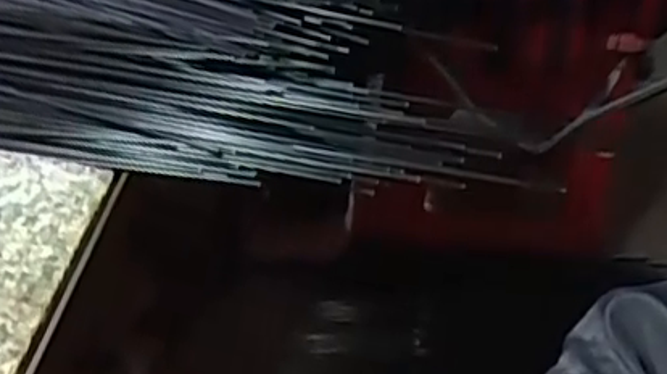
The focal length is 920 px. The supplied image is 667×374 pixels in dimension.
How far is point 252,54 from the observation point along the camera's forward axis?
537 mm

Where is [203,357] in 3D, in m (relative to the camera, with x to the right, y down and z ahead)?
(-0.169, 0.220, 1.176)

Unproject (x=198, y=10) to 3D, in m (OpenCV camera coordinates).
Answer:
(-0.085, -0.111, 0.574)

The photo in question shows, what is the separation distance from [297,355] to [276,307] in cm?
8.2

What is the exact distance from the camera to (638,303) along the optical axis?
1.090 ft

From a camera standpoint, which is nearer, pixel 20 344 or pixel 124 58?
pixel 20 344

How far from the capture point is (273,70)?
53.3cm

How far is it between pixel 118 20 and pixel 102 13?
1.2 cm

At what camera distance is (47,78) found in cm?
53.9

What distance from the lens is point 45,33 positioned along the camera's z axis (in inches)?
21.97

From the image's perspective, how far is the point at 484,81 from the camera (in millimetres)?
1179

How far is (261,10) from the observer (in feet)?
1.898

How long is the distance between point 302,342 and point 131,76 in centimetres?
74.7

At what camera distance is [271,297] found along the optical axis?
120.8cm

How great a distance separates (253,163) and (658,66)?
1.092 m

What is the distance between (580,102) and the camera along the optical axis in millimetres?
1368

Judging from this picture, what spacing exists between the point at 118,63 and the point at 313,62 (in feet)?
0.382

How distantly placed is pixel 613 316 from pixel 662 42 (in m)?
1.123

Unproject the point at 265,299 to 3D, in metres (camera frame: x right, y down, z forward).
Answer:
(-0.091, 0.147, 1.201)
